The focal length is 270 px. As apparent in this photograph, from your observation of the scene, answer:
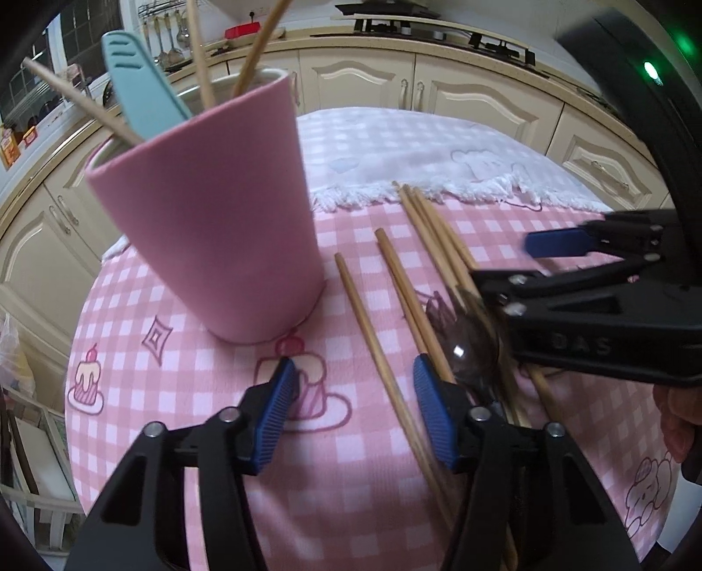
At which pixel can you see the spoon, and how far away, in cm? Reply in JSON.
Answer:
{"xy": [474, 347], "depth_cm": 11.9}

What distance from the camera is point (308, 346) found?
0.430ft

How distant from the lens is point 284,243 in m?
0.097

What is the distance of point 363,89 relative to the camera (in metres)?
0.657

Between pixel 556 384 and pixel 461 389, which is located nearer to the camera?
pixel 461 389

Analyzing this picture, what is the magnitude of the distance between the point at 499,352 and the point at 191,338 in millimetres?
164

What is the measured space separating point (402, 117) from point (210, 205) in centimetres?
30.0

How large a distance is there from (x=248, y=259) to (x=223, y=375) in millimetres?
70

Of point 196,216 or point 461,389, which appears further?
point 461,389

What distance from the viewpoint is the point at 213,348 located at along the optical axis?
0.130 meters

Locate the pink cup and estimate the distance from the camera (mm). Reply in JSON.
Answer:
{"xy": [211, 211], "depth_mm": 65}

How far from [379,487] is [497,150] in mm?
319

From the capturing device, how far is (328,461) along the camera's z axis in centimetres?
10.1

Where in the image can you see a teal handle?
(136, 88)

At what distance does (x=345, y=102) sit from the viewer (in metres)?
0.724

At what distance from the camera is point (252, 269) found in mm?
92

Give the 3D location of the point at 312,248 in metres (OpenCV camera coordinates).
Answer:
(-0.019, -0.021, 0.122)

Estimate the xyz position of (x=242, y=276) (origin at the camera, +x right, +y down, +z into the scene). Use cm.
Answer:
(-4.0, -0.6, 9.2)

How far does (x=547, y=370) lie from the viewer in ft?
0.386
